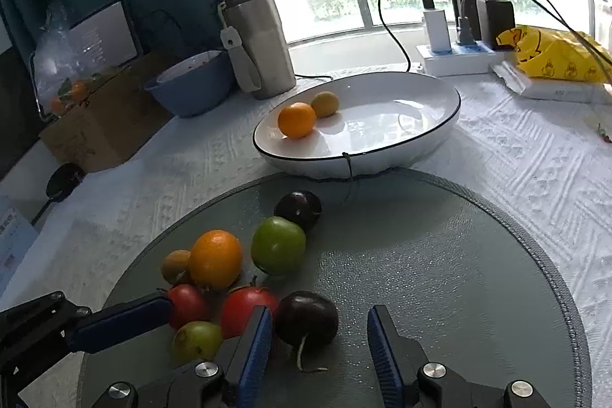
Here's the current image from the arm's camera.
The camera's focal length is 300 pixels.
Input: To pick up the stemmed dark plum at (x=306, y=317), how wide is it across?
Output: To fit around the stemmed dark plum at (x=306, y=317), the fingers should spread 3 centimeters.
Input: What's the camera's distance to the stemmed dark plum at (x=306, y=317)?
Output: The stemmed dark plum at (x=306, y=317) lies at roughly 12 centimeters from the camera.
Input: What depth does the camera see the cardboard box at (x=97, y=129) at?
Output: In this image, the depth of the cardboard box at (x=97, y=129) is roughly 36 centimeters.
